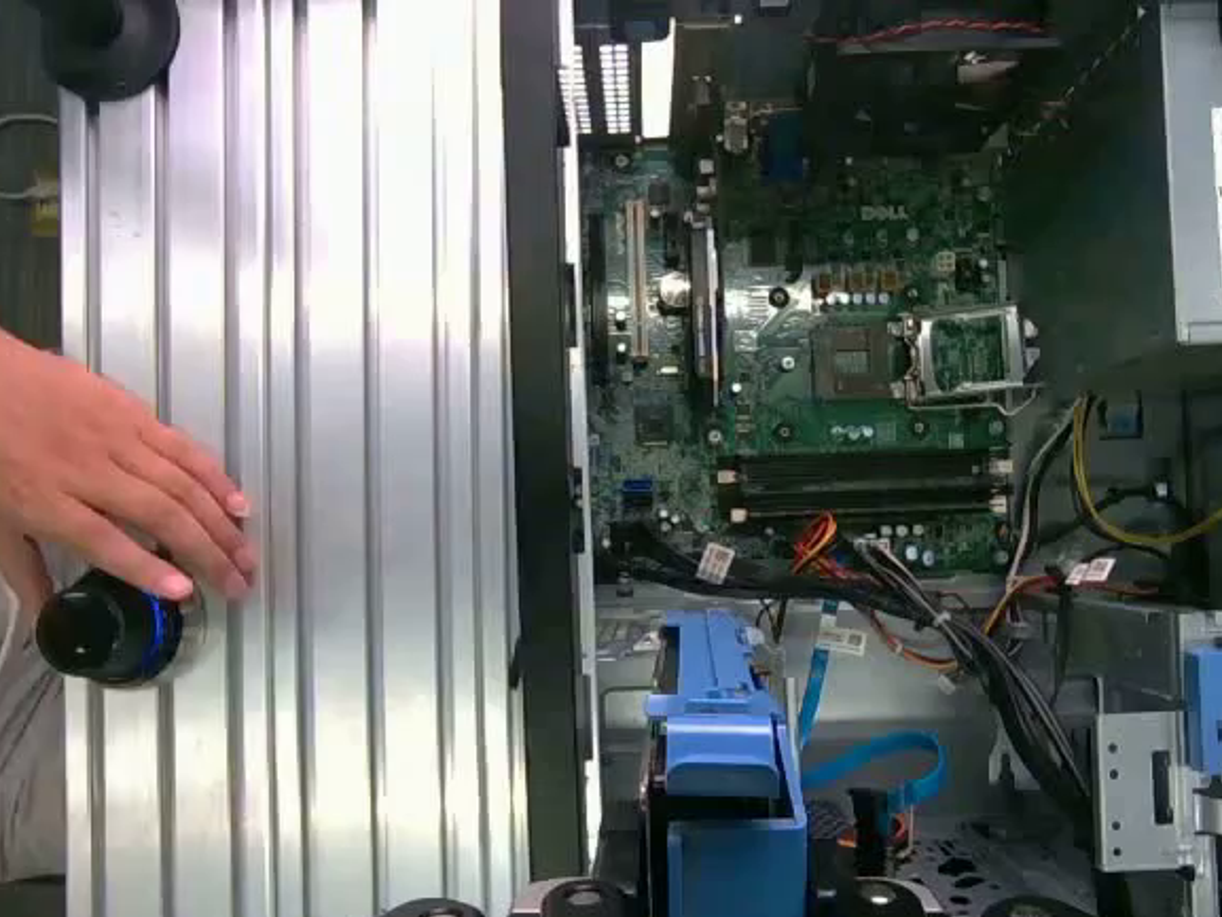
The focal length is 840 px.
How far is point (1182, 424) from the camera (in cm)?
47.7
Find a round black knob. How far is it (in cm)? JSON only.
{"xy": [111, 627], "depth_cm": 42.4}
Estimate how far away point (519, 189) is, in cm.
30.6
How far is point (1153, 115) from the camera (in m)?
0.340
